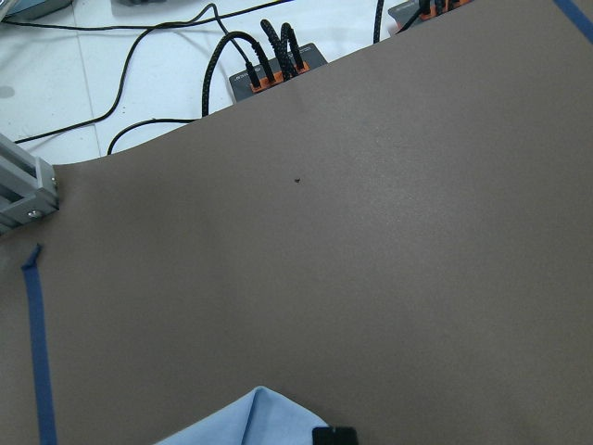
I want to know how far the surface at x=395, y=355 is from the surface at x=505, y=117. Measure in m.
Roughly 0.16 m in a straight line.
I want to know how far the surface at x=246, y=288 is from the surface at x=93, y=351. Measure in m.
Roughly 0.10 m in a straight line.
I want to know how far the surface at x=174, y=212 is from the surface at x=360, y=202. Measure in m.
Roughly 0.12 m in a straight line.
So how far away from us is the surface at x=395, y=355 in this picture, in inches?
9 in or so.
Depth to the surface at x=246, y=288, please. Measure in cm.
About 25 cm.
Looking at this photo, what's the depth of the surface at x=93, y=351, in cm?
That's 26 cm.
